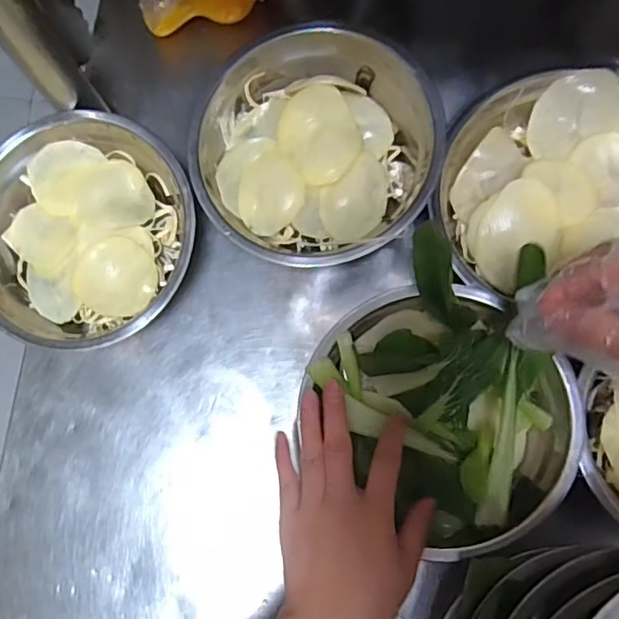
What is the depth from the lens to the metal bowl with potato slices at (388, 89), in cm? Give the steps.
Opposite edges: (189, 144), (445, 144)
Physical size parallel to the image plane ≈ 21.0 cm
Apparent size = 445 - 189 = 256 px
Focal length ≈ 550 px
Depth = focal length · physical size / apparent size = 550 · 21.0 / 256 = 45.1 cm
